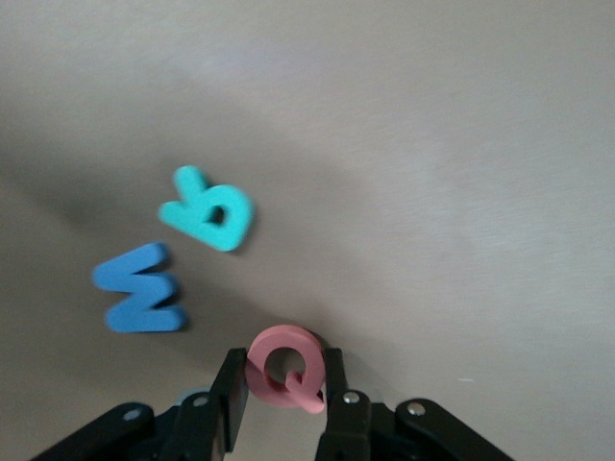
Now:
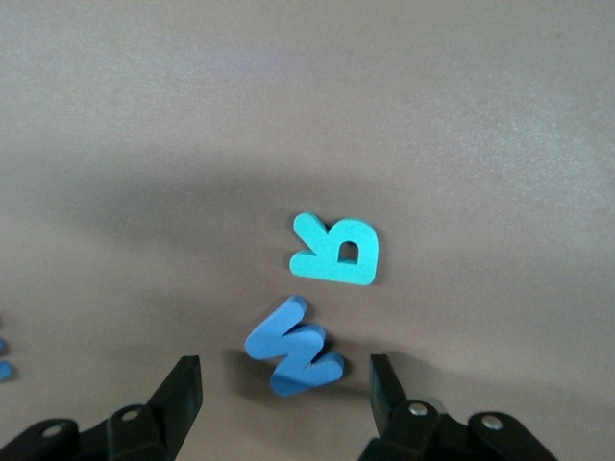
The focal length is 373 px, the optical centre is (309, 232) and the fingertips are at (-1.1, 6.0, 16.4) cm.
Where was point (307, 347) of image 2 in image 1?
[151, 292]
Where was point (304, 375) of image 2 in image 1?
[140, 317]
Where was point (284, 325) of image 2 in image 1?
[137, 264]
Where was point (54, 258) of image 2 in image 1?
out of view
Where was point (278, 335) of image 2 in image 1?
[127, 272]
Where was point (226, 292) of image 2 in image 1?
[92, 217]
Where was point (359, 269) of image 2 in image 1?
[223, 234]
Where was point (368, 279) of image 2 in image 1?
[227, 246]
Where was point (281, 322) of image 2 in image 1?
[134, 261]
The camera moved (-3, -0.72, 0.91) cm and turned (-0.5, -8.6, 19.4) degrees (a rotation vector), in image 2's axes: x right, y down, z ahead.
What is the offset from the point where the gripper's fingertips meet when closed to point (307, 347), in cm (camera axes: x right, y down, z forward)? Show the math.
In image 1: (151, 292)
Lens distortion: small
With the camera's turn undone = (151, 292) rotated by (0.5, 8.6, -19.4) degrees = (239, 324)
Parallax in x = 239 - 307 = -68 px
Pixels from centre = 239 - 309 = -70 px
Depth = (focal length * move right - pixels from centre * move ahead) / parallax = (373 * (-3) - (-70) * 0.91) / (-68) = (-1119 - (-63.7)) / (-68) = -1055.3 / (-68) = 15.5 cm
Right of the camera = (x - centre x) * depth / focal length = (307 - 309) * 15.5 / 373 = -0.1 cm
Down from the camera = (y - centre y) * depth / focal length = (347 - 232) * 15.5 / 373 = 4.8 cm
From the fingertips = (right, down, depth) - fingertips = (-0.1, 4.8, 15.5) - (-1.1, 6.0, 16.4) = (1.0, -1.2, -0.9) cm
Between the fingers? maybe
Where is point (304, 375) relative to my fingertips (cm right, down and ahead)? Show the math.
In image 1: (140, 317)
Lens distortion: small
With the camera's turn undone = (140, 317) rotated by (0.5, 8.6, -19.4) degrees = (238, 349)
Parallax in x = 238 - 304 = -66 px
Pixels from centre = 238 - 309 = -71 px
Depth = (focal length * move right - pixels from centre * move ahead) / parallax = (373 * (-3) - (-71) * 0.91) / (-66) = (-1119 - (-64.61)) / (-66) = -1054.39 / (-66) = 16.0 cm
Right of the camera = (x - centre x) * depth / focal length = (304 - 309) * 16.0 / 373 = -0.2 cm
Down from the camera = (y - centre y) * depth / focal length = (375 - 232) * 16.0 / 373 = 6.1 cm
From the fingertips = (right, down, depth) - fingertips = (-0.2, 6.1, 16.0) - (-1.1, 6.0, 16.4) = (0.9, 0.1, -0.4) cm
Between the fingers? yes
